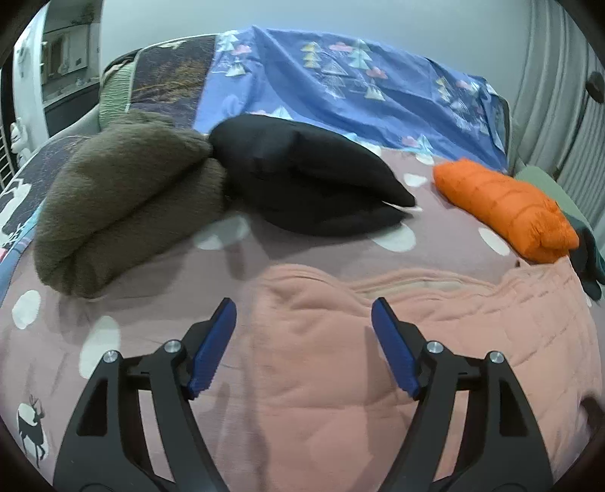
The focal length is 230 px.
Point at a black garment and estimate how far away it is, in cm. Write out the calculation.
Location: (309, 180)
Opposite edges: (293, 231), (324, 129)
Span in the image = sqrt((324 - 293)**2 + (231 - 129)**2) = 107 px
Physical span ~ 11.0 cm
Distance from the camera = focal length * physical span / span in the image = 230 * 11.0 / 107 = 23.6 cm
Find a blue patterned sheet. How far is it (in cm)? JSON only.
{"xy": [373, 93], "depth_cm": 77.9}
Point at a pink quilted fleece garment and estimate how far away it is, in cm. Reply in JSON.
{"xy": [335, 417], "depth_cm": 9.1}
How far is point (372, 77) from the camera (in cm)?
75.5
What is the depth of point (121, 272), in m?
0.200
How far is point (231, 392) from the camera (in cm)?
13.7
